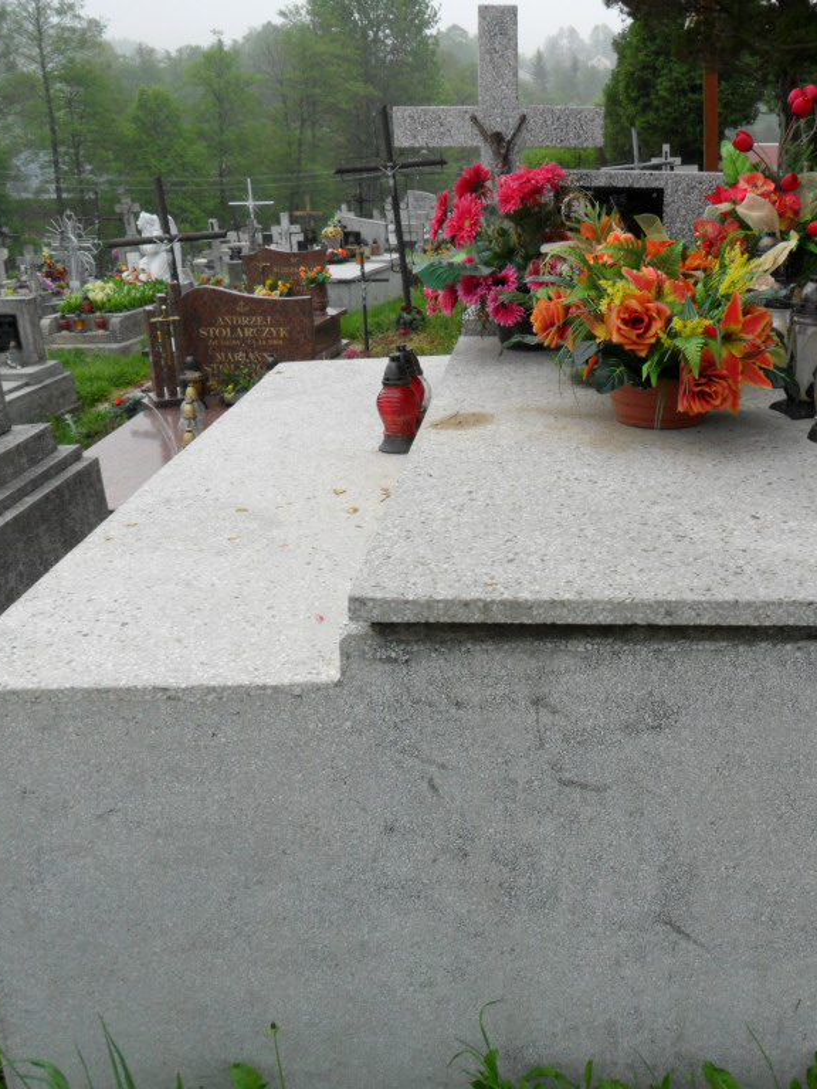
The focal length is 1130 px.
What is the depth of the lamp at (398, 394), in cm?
278.6
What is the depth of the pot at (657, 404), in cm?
256.1
